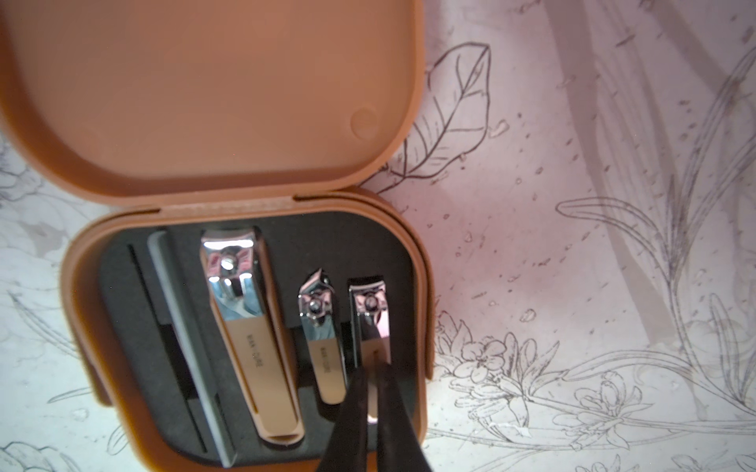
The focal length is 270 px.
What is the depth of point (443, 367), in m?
0.114
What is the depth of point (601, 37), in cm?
8.0
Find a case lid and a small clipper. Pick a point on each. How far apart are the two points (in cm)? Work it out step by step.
Case lid: pixel (163, 102), depth ≈ 7.1 cm
Small clipper: pixel (316, 292), depth ≈ 8.4 cm
Gap in the image plane ≈ 6.3 cm
Depth gap = 8.4 − 7.1 = 1.3 cm
Distance = √(gap in the image plane² + depth gap²) = √(6.3² + 1.3²) = 6.4 cm
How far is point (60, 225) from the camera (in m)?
0.090
